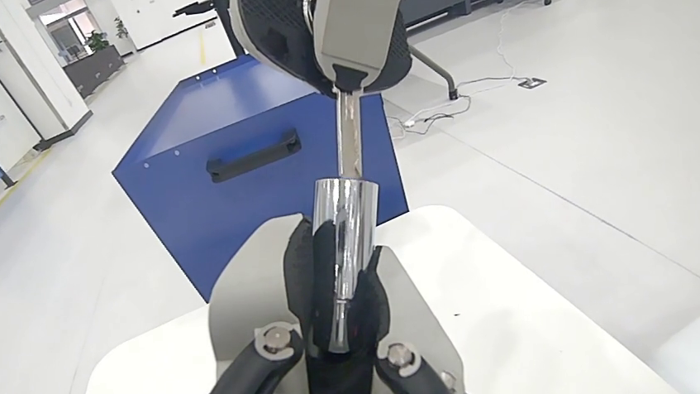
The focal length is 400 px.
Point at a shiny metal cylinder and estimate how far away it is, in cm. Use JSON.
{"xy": [344, 203], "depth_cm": 11.7}
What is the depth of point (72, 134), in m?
5.417
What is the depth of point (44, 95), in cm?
499.3
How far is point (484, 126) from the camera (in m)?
2.163
